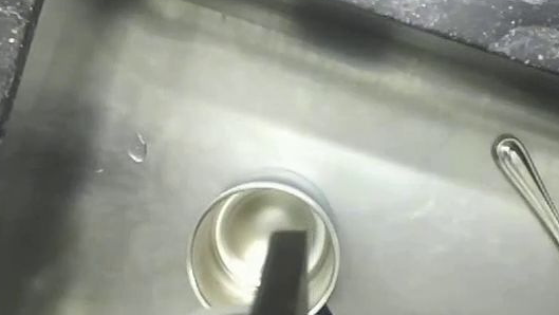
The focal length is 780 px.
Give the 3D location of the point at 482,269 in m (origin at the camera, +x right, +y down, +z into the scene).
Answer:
(0.144, 0.080, 0.538)

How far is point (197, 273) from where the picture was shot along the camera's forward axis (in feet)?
1.814

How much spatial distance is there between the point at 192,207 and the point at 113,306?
3.48 inches

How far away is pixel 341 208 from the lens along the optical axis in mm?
544

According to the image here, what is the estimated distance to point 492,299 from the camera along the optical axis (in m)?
0.539

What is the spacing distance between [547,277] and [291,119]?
0.704 ft

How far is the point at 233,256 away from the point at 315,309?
0.226 feet

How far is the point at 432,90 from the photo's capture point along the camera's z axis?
53.1 centimetres

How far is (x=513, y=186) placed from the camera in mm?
532

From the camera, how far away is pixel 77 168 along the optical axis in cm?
55.0

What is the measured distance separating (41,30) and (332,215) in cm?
22.8

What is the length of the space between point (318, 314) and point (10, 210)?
0.211 metres

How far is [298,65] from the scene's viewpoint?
0.537 metres

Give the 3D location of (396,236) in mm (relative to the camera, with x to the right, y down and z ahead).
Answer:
(83, 56, 542)

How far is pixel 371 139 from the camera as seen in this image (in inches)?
21.17

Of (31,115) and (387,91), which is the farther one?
(387,91)

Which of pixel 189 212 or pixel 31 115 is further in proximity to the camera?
pixel 189 212

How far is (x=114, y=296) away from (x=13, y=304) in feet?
0.211

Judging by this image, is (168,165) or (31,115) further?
(168,165)

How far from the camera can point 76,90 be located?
0.510m

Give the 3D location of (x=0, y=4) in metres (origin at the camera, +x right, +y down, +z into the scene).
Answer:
(-0.136, -0.075, 0.406)
